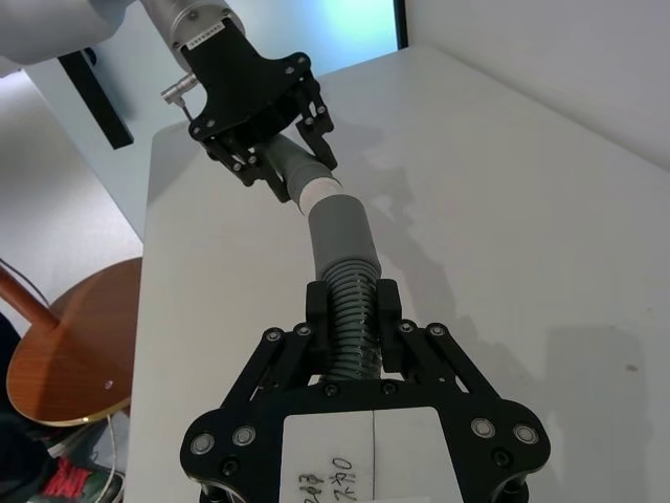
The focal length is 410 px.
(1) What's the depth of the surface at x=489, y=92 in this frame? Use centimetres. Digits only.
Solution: 52.6
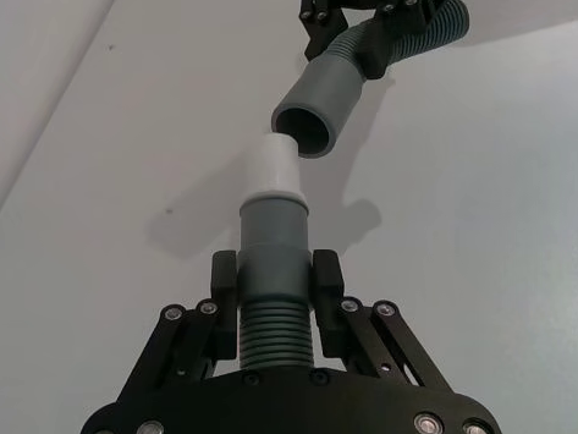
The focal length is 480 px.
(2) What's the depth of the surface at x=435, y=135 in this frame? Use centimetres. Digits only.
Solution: 37.9
